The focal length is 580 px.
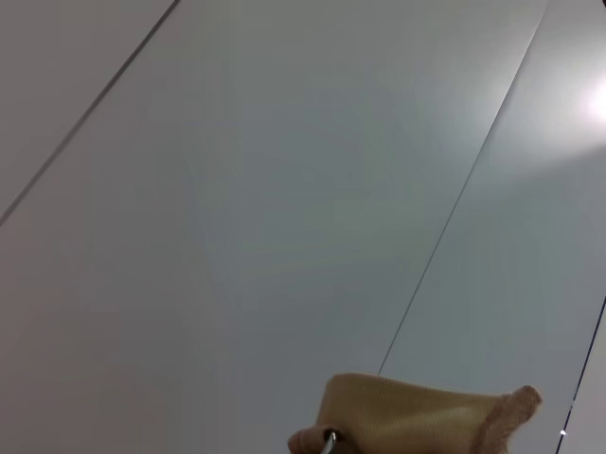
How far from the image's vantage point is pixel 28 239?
43.3 centimetres

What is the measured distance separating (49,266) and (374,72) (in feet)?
1.268

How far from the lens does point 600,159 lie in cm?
90.7

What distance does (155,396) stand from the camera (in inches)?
18.78

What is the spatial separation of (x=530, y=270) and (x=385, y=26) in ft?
1.267

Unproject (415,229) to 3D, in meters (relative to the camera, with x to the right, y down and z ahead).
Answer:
(0.136, 0.000, 0.660)

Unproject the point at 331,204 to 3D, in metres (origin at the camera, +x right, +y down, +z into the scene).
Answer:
(0.036, -0.025, 0.591)

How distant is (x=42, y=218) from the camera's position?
0.437 m

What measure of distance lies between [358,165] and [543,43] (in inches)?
15.70

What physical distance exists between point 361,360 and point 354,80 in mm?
296

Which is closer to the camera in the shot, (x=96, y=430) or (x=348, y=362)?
(x=96, y=430)

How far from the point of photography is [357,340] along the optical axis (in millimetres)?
604

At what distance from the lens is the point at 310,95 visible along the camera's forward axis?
0.579 m

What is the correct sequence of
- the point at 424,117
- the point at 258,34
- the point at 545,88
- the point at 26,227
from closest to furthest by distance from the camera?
the point at 26,227
the point at 258,34
the point at 424,117
the point at 545,88

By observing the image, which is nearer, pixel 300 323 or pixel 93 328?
pixel 93 328

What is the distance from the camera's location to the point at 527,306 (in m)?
0.787

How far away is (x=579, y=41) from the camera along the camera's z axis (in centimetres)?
87.8

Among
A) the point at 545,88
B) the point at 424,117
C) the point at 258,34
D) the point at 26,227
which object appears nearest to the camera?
the point at 26,227

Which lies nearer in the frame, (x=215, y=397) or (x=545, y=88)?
(x=215, y=397)

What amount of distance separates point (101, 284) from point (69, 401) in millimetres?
91

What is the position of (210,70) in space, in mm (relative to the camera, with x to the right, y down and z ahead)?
(-77, -142, 517)

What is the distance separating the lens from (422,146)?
0.672 m

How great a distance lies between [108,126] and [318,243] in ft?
0.750
